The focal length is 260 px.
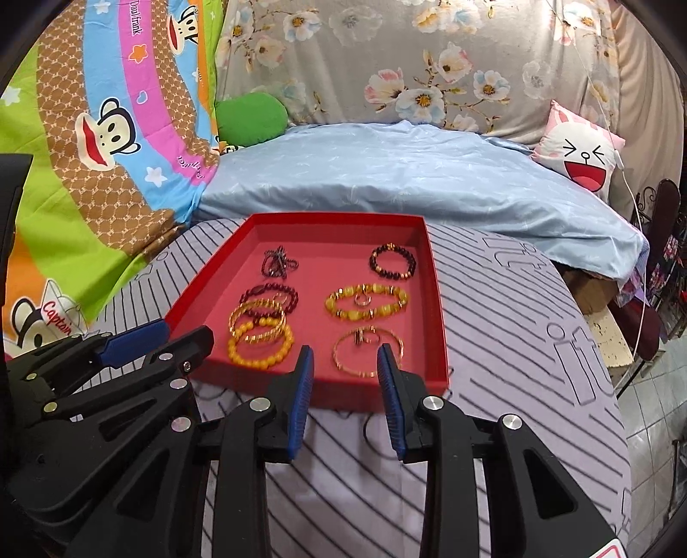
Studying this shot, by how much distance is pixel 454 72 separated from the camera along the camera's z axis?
0.774 m

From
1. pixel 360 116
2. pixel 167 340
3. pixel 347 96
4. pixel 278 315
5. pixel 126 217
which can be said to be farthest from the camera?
pixel 360 116

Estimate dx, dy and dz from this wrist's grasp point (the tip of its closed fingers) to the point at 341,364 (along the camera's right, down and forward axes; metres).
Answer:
(-0.005, 0.028, 0.093)

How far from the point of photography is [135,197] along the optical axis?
1.344ft

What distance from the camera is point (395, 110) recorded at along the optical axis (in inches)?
38.83

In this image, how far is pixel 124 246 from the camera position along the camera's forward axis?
1.165ft

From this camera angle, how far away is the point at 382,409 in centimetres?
18.1

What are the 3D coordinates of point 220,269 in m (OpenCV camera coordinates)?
(-0.149, -0.023, 0.294)

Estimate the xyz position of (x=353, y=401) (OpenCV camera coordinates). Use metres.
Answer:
(0.006, 0.078, 0.174)

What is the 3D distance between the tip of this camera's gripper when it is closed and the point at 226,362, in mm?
94

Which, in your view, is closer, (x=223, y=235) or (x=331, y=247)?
(x=331, y=247)

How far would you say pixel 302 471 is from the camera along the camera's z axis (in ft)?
0.506

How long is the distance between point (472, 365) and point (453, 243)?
20.8 cm

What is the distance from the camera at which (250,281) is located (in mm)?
315

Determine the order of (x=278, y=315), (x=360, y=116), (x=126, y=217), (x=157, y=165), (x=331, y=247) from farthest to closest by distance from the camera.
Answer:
1. (x=360, y=116)
2. (x=157, y=165)
3. (x=126, y=217)
4. (x=331, y=247)
5. (x=278, y=315)

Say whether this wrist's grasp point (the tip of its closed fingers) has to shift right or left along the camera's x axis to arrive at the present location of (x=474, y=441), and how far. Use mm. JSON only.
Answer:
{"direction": "right", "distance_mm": 37}

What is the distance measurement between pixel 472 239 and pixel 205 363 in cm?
38.2

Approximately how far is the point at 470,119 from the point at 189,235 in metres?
1.198

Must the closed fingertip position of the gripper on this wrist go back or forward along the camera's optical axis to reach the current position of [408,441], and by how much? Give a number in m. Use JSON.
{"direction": "back", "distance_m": 0.064}

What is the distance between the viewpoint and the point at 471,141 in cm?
84.6

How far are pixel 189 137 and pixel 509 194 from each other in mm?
859

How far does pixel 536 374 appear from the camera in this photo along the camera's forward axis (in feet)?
0.624

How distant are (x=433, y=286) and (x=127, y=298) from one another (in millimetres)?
417

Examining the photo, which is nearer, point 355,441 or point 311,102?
point 355,441

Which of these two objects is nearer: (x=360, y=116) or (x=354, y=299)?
(x=354, y=299)

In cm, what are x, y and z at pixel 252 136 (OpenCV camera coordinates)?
(-38.3, -63.1, 92.3)

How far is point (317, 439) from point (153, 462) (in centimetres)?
14.6
